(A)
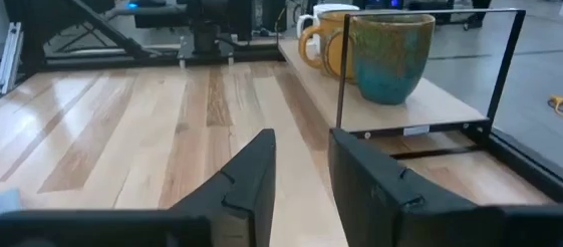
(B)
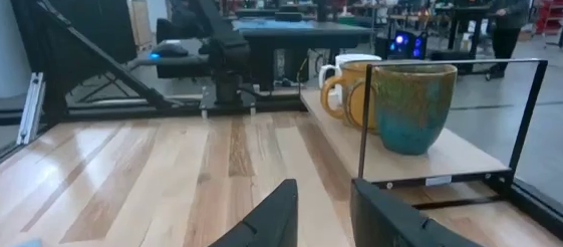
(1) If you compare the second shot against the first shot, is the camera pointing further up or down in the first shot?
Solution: down
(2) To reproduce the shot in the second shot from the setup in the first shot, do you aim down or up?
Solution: up
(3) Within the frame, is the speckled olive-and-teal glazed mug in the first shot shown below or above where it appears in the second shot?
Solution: above
